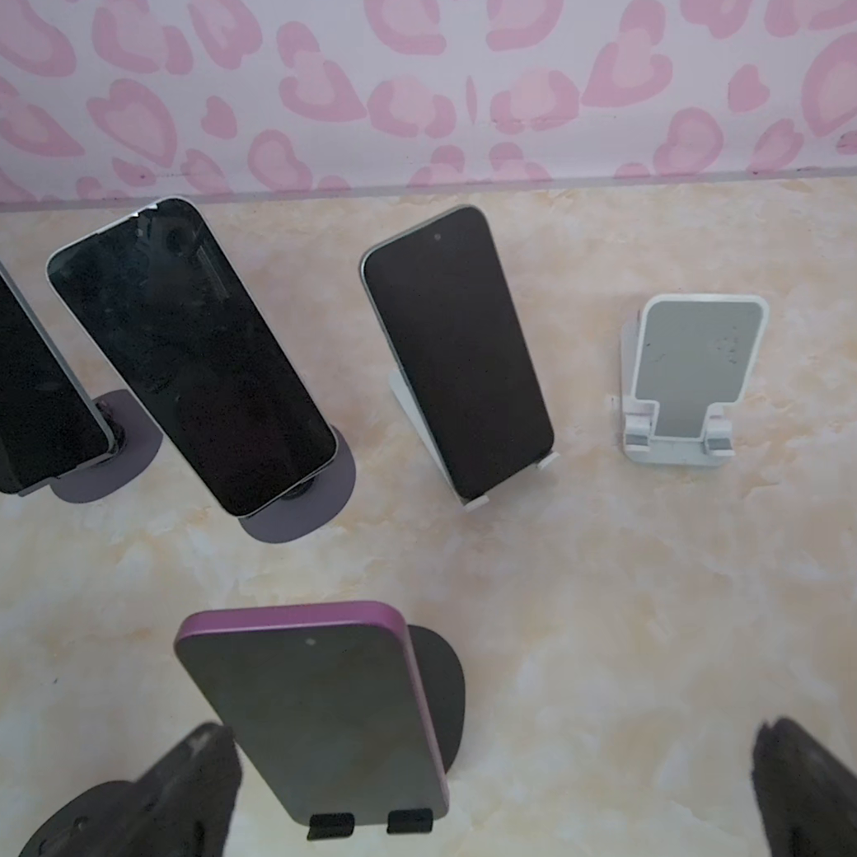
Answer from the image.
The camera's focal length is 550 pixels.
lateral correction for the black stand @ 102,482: left
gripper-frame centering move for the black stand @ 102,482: 27.3 centimeters left and 11.1 centimeters down
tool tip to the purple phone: 10.5 centimeters
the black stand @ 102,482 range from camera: 38.7 centimeters
